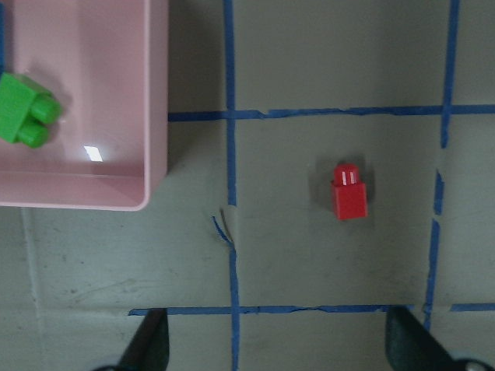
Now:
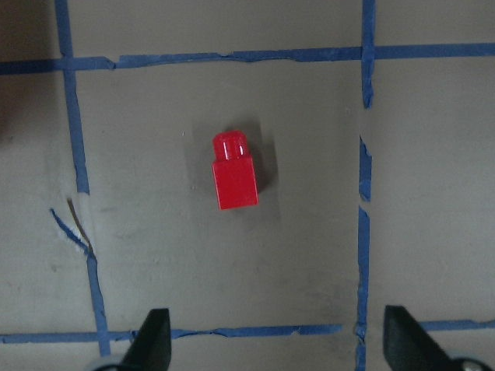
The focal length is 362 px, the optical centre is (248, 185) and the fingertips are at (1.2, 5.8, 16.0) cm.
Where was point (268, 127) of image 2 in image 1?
[370, 160]
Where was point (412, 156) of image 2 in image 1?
[474, 183]
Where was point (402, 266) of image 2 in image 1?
[461, 262]
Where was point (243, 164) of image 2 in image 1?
[358, 188]
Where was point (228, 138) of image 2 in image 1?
[347, 170]
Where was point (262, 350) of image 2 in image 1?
[353, 322]
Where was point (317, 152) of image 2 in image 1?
[405, 178]
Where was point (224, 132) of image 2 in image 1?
[341, 165]
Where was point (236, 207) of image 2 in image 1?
[351, 218]
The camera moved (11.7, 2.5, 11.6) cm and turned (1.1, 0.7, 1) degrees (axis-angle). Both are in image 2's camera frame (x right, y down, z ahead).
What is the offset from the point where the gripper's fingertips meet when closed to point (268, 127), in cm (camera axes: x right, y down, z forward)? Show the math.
In image 1: (370, 160)
Lens distortion: small
Corrected for the turn = (370, 160) rotated by (-1.1, -0.7, -1) degrees = (365, 165)
Shift in x = 365 − 268 = 97 px
Pixels from centre = 365 − 248 = 117 px
Depth = (focal length × move right − pixels from centre × move ahead) ÷ shift = (362 × 11.7 − 117 × 11.6) ÷ 97 = (4235.4 − 1357.2) ÷ 97 = 2878.2 ÷ 97 = 29.7 cm
Right of the camera = (x − centre x) × depth ÷ focal length = (268 − 248) × 29.7 ÷ 362 = 1.6 cm
Down from the camera = (y − centre y) × depth ÷ focal length = (127 − 185) × 29.7 ÷ 362 = -4.8 cm
From the fingertips = (right, down, depth) − fingertips = (1.6, -4.8, 29.7) − (1.2, 5.8, 16.0) = (0.4, -10.6, 13.7) cm
If I closed now, would that point be between the fingertips? no
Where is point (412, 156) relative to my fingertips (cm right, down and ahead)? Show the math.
In image 1: (474, 183)
Lens distortion: small
Corrected for the turn = (474, 183) rotated by (-1.1, -0.7, -1) degrees = (468, 186)
Shift in x = 468 − 412 = 56 px
Pixels from centre = 468 − 248 = 220 px
Depth = (focal length × move right − pixels from centre × move ahead) ÷ shift = (362 × 11.7 − 220 × 11.6) ÷ 56 = (4235.4 − 2552) ÷ 56 = 1683.4 ÷ 56 = 30.1 cm
Right of the camera = (x − centre x) × depth ÷ focal length = (412 − 248) × 30.1 ÷ 362 = 13.6 cm
Down from the camera = (y − centre y) × depth ÷ focal length = (156 − 185) × 30.1 ÷ 362 = -2.4 cm
From the fingertips = (right, down, depth) − fingertips = (13.6, -2.4, 30.1) − (1.2, 5.8, 16.0) = (12.4, -8.2, 14.1) cm
If I closed now, would that point be between the fingertips? no
